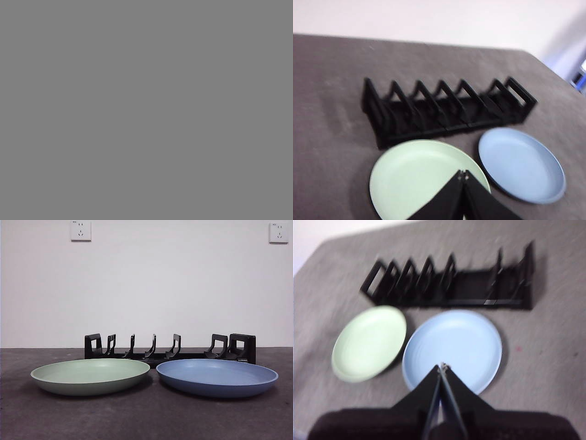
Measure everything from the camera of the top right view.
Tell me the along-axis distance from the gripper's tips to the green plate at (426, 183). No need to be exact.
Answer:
around 0.25 m
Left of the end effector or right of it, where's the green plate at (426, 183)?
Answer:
left
